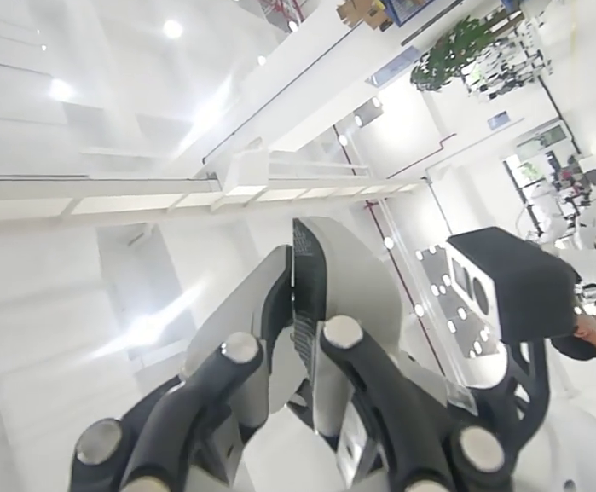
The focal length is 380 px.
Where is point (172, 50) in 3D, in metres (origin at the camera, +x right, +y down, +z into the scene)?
(-2.007, -3.115, 5.947)

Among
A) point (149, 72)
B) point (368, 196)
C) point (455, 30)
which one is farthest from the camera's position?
point (368, 196)

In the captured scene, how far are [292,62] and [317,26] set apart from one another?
541 millimetres

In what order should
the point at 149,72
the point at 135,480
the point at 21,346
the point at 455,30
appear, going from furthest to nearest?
1. the point at 149,72
2. the point at 455,30
3. the point at 21,346
4. the point at 135,480

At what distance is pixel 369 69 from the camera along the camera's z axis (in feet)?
15.176

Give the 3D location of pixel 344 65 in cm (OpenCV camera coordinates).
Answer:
(56.9, -227.0, 473.3)

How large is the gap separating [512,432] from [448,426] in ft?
0.589

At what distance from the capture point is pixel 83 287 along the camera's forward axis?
15.700 ft

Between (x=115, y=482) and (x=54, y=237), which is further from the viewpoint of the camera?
(x=54, y=237)

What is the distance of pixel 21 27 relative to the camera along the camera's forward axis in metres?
4.241

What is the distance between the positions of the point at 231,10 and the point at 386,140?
363.2cm

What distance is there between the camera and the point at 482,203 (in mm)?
6810

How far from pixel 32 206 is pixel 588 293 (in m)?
5.187

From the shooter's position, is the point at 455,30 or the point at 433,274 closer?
the point at 455,30

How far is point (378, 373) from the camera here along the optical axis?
3.14 inches

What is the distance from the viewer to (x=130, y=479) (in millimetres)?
63

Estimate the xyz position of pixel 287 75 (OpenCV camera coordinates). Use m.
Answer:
(-0.148, -2.327, 5.132)

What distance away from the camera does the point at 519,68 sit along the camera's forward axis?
5542 millimetres

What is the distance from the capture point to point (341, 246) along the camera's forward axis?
4.27 inches

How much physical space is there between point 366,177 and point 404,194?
0.854 m

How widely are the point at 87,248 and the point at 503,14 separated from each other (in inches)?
234.05

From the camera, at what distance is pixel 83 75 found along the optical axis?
480.7 centimetres
